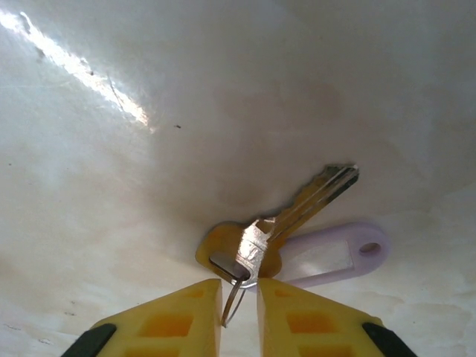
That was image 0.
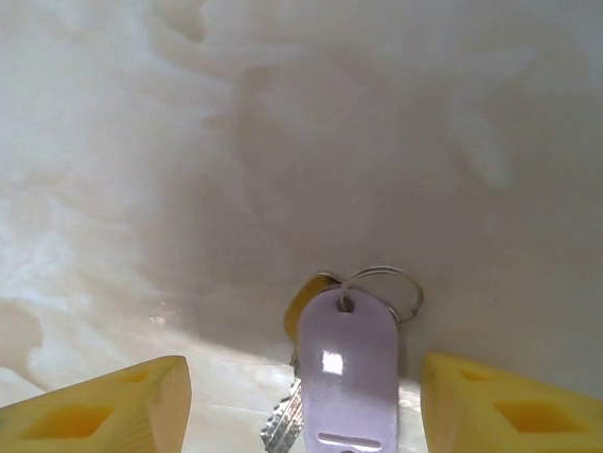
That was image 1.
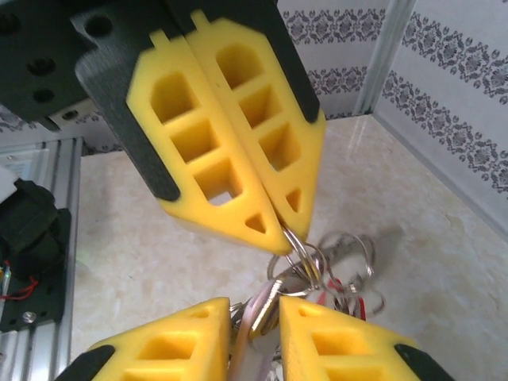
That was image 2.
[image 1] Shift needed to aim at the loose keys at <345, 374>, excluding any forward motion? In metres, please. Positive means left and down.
-0.009, -0.001
